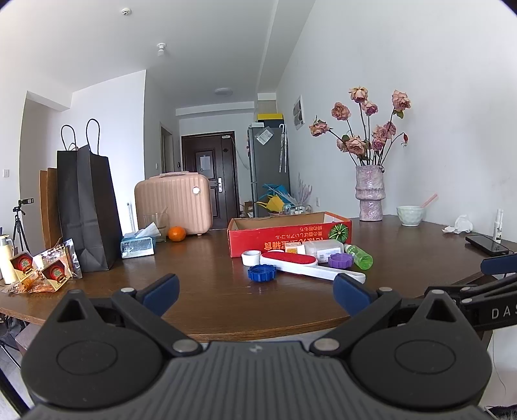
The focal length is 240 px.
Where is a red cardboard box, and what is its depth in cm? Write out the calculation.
Location: (262, 234)
Edge pixels: (228, 238), (351, 223)
Span in the image = √((351 - 228)² + (238 - 223)²) = 124 px
Physical span ≈ 32.0 cm
Distance from the camera = focal length · physical span / span in the image = 240 · 32.0 / 124 = 61.9 cm
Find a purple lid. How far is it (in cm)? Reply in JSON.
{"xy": [342, 261], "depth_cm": 45.9}
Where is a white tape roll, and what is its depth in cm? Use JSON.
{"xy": [250, 257], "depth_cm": 53.1}
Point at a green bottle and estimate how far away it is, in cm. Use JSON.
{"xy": [363, 260], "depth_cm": 43.9}
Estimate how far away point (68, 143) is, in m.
2.652
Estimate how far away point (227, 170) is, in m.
5.150
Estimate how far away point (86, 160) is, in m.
0.489
